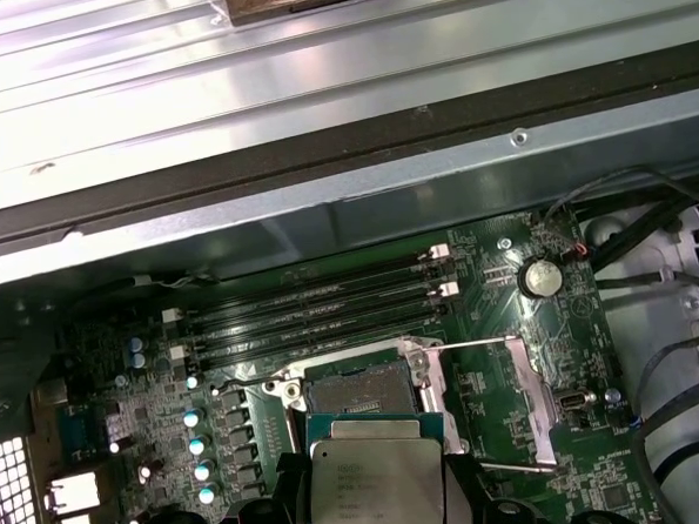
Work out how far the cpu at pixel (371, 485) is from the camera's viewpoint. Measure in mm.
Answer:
141 mm.
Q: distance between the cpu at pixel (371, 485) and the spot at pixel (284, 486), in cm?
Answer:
3.1 cm.
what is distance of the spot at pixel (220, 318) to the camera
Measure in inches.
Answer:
10.2 in.
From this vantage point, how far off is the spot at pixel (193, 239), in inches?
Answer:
4.8 in.
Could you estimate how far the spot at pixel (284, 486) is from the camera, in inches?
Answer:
4.9 in.
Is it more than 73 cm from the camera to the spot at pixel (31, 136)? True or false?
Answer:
False.
